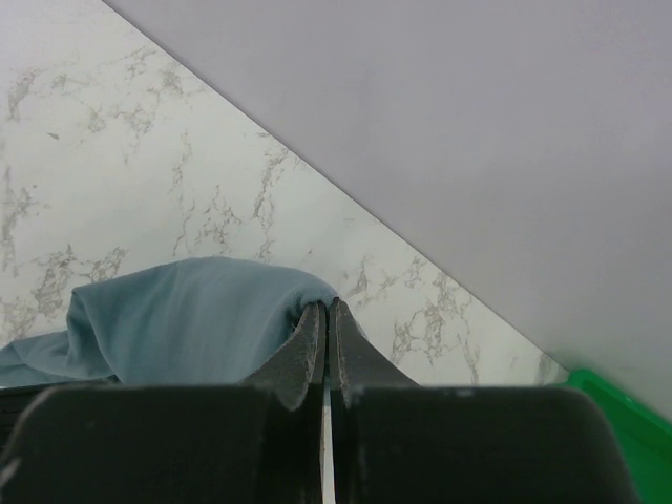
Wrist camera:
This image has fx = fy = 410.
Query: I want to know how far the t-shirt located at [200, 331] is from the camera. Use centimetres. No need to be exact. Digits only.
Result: 30
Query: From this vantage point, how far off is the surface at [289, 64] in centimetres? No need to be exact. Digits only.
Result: 41
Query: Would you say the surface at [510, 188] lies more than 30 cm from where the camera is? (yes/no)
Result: Yes.
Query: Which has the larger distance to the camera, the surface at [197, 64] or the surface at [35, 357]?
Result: surface at [197, 64]
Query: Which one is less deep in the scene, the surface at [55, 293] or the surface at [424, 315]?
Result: surface at [55, 293]
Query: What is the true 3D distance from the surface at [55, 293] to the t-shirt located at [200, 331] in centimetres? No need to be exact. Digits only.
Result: 19
